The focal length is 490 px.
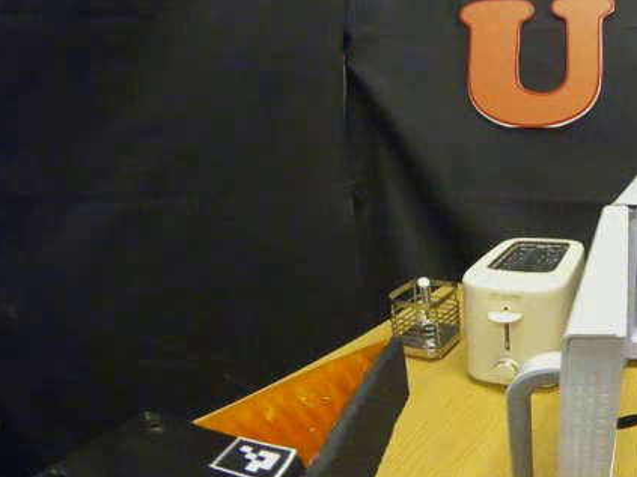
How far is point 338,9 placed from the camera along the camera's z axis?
93.4 centimetres

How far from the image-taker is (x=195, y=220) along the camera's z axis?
904 millimetres

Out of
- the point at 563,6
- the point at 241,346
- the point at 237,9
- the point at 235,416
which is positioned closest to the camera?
the point at 235,416

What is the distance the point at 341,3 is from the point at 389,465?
37.50 inches

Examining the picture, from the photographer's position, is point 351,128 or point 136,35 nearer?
point 136,35

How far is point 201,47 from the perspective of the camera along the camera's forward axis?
83.7 centimetres

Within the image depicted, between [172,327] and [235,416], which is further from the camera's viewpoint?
[172,327]

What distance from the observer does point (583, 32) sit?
0.704 metres

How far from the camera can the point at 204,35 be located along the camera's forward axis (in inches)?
32.86

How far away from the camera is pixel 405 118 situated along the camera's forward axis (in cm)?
94.1

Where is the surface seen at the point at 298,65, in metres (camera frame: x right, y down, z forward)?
(-0.058, -0.381, 0.927)

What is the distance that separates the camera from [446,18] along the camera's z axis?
862 mm

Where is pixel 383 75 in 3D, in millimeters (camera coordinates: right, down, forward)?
(122, -378, 945)

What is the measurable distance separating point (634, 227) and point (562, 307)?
0.125m

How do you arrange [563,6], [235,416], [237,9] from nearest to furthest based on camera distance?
[235,416]
[563,6]
[237,9]

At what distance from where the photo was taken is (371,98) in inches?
38.26

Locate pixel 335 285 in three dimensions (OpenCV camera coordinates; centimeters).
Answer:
(3.1, 11.3, 105.1)

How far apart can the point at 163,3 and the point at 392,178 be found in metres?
0.620

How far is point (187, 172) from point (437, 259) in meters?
0.547

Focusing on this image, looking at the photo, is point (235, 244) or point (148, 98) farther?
point (235, 244)

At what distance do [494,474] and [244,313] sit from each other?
2.184ft

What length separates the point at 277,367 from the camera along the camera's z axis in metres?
1.019

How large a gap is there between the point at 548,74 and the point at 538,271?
0.510 meters
